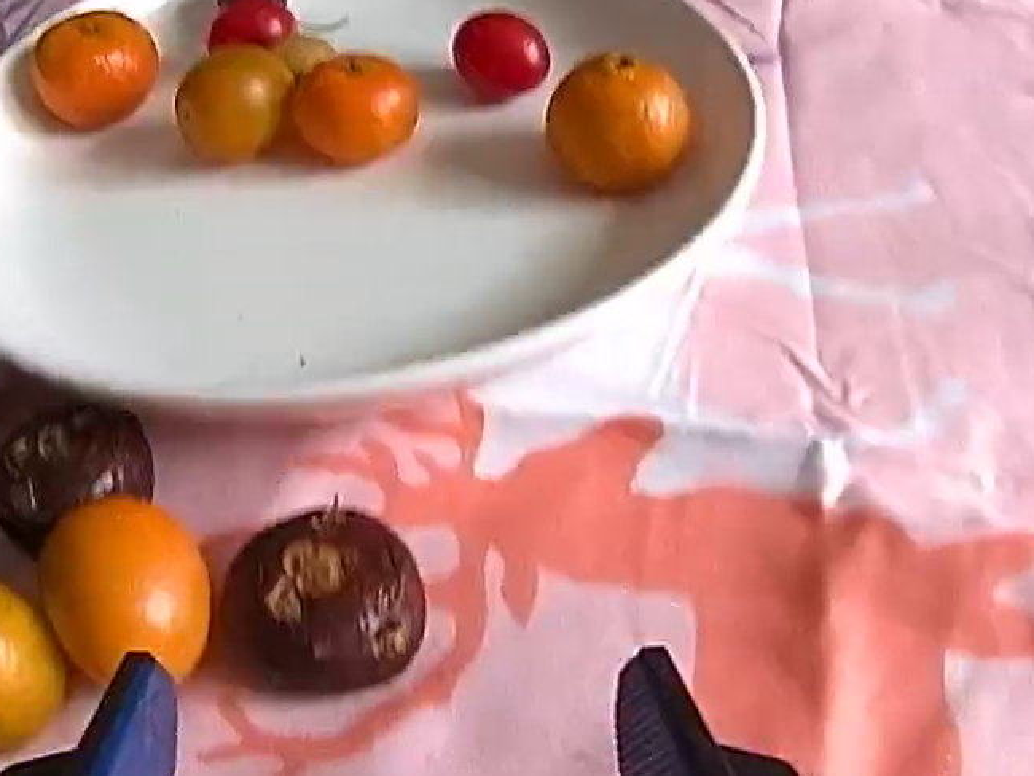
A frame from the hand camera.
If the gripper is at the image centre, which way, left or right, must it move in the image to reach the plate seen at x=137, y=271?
Left.
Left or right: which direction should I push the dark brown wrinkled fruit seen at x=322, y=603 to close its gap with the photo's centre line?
Right.
